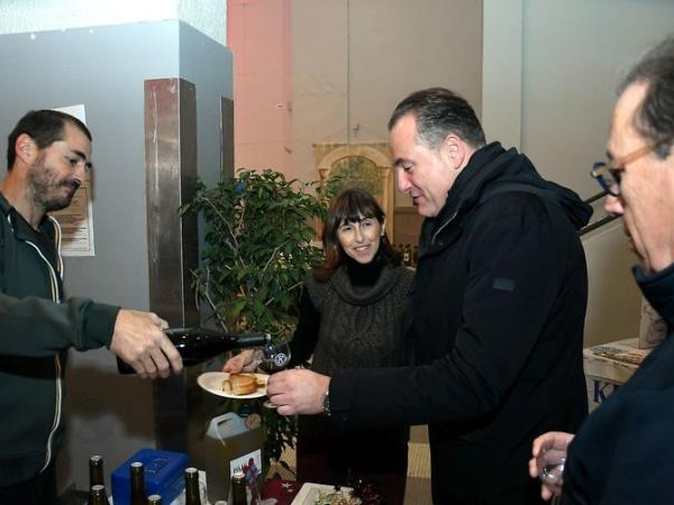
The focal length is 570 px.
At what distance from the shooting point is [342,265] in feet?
8.39

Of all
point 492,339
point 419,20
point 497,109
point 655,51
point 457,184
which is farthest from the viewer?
point 419,20

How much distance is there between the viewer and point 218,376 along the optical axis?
2.05m

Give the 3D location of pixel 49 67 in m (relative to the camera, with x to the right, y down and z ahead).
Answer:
(-1.22, -0.79, 2.39)

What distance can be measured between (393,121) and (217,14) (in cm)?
156

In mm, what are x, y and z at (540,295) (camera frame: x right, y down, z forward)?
(441, 94, 1247)

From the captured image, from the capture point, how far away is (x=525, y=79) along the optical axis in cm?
484

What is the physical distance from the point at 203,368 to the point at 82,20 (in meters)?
1.60

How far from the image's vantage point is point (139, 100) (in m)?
2.34

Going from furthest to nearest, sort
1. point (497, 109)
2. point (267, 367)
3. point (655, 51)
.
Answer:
point (497, 109) → point (267, 367) → point (655, 51)

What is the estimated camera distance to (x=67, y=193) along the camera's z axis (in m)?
1.86

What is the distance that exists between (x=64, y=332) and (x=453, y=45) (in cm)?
542

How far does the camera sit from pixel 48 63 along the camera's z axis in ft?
7.85

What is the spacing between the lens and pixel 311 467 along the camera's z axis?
2.51 metres

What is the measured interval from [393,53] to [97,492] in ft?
17.7

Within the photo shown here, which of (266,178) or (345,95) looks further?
(345,95)

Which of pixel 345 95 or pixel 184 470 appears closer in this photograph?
pixel 184 470

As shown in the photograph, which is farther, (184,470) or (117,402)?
(117,402)

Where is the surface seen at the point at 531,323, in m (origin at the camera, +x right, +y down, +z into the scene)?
(0.42, 0.15, 1.24)

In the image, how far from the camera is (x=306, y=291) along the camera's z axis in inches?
99.7

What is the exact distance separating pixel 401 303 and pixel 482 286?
1.19 m

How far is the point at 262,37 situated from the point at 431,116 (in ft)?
16.7

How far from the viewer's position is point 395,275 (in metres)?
2.48
